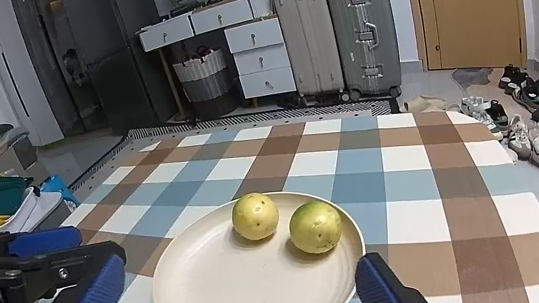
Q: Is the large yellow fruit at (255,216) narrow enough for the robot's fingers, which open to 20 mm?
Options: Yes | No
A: No
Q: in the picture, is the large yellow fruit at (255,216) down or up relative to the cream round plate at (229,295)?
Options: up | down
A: up
